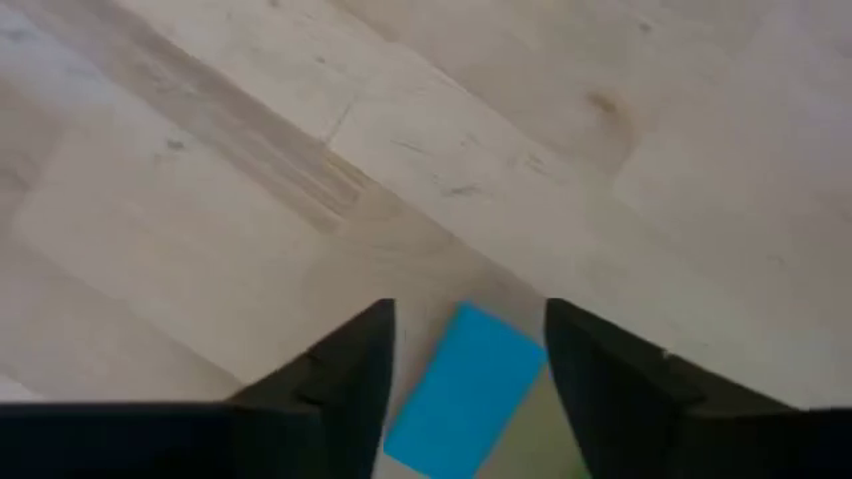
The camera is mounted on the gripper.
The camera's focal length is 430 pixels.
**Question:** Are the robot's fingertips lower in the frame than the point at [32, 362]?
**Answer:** No.

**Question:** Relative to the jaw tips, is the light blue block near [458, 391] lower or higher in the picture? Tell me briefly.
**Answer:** The light blue block near [458, 391] is lower in the picture.

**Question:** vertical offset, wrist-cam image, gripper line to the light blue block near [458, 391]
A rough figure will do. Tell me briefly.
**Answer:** Roughly 6 centimeters down.

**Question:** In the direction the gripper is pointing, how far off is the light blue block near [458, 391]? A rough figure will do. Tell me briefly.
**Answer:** Approximately 4 centimeters.

